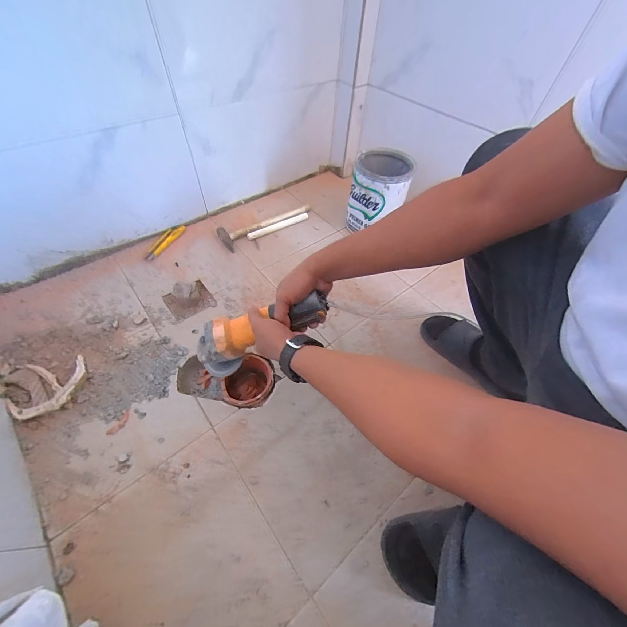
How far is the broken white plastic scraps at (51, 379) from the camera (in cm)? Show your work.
Opposite edges: (4, 399), (87, 371)
Actual size across the view ≈ 17.0 cm
Size in pixels = √((87 - 4)² + (399 - 371)²) = 88 px
Focal length ≈ 280 px
Distance = focal length × actual size / size in pixels = 280 × 17.0 / 88 = 54.1 cm
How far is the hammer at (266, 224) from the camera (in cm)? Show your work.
Opposite edges: (216, 233), (310, 209)
Actual size across the view ≈ 30.6 cm
Size in pixels = √((310 - 216)² + (233 - 209)²) = 97 px
Distance = focal length × actual size / size in pixels = 280 × 30.6 / 97 = 88.3 cm
